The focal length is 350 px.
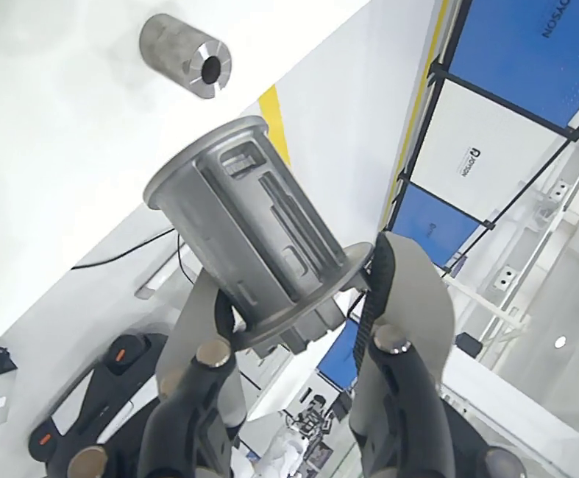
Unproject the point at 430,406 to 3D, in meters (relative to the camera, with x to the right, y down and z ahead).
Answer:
(0.029, 0.035, 0.070)

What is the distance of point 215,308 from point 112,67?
0.211 m

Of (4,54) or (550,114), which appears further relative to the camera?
(550,114)

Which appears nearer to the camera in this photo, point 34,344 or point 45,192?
point 45,192

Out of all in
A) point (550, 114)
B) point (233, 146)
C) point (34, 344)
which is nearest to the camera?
point (233, 146)

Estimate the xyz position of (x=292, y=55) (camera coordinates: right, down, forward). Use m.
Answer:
(0.002, -0.185, 0.366)

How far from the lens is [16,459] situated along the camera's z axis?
1343 mm

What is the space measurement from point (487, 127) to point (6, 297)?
3.176 metres

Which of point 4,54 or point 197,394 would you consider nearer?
point 197,394

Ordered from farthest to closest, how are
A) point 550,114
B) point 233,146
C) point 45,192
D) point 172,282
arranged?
point 550,114, point 172,282, point 45,192, point 233,146

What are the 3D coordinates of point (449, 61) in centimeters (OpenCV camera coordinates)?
(117.3, -129.7, 254.4)

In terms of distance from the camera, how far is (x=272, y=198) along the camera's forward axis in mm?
97

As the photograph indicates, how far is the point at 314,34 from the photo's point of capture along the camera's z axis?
0.373 m

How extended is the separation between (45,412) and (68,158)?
1.502m

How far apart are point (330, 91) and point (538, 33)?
1.435m

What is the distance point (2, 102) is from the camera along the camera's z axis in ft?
0.658

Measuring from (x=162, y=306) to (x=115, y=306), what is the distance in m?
0.260

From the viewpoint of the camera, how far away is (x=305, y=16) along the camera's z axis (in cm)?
34.7

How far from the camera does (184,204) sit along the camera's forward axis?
9.3 cm

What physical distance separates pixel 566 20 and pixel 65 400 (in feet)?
10.014

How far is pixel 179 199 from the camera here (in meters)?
0.093

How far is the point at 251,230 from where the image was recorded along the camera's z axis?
95 millimetres

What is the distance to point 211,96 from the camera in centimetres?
25.4
